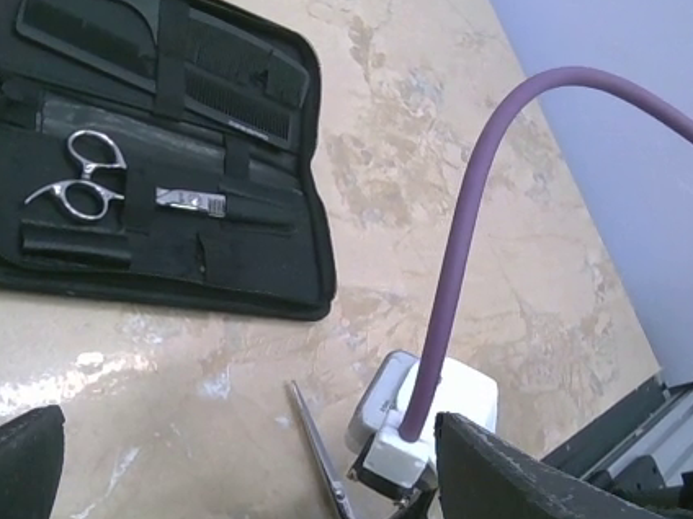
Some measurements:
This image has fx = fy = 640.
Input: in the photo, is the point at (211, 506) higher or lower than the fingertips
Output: lower
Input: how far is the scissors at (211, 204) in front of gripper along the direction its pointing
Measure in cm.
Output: 22.1 centimetres
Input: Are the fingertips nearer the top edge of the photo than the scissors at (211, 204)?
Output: no
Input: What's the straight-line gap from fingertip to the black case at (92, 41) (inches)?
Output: 11.5 inches
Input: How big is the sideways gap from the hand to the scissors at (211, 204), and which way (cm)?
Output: 3.2 centimetres left
